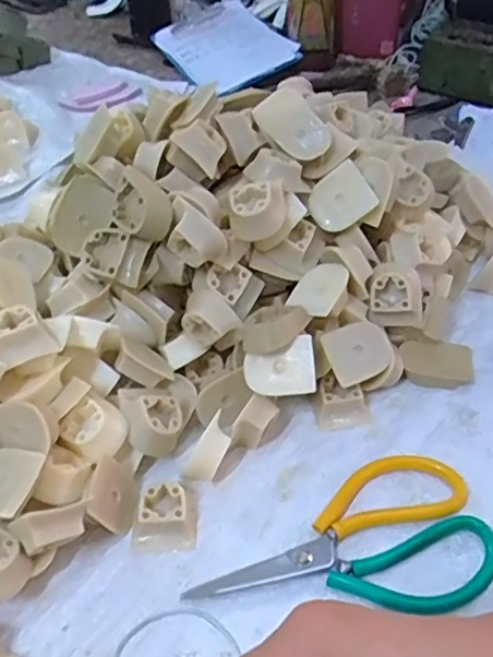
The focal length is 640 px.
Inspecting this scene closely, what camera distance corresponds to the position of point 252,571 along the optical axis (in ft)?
1.312

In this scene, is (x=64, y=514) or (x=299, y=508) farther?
(x=299, y=508)

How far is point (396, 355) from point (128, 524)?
233 millimetres

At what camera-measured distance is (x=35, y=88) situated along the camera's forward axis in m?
0.888

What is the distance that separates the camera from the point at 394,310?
0.481 meters

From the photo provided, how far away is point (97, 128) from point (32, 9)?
29.51 inches

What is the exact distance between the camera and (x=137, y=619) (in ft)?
1.264

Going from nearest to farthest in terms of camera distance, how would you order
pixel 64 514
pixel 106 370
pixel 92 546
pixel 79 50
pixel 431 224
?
pixel 64 514 → pixel 92 546 → pixel 106 370 → pixel 431 224 → pixel 79 50

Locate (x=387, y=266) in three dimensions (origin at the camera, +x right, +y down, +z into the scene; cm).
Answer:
(10.9, -4.7, 48.9)

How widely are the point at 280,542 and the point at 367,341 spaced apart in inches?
6.40

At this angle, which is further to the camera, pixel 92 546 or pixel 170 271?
pixel 170 271

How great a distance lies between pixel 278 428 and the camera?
1.560 feet

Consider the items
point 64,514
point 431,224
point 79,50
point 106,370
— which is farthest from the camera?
point 79,50

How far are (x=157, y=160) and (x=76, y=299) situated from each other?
4.82 inches

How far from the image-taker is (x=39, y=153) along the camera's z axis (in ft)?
2.498

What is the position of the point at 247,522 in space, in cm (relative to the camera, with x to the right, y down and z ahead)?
(0.1, 13.0, 42.7)

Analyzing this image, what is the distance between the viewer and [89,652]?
0.374 m

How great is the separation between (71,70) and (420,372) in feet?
2.402

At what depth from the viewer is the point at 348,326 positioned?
485 millimetres

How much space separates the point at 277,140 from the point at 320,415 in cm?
21.7

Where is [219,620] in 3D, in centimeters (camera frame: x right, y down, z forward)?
(-1.6, 17.5, 38.1)

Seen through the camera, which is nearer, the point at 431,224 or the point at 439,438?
the point at 439,438

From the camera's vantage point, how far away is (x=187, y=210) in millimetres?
438
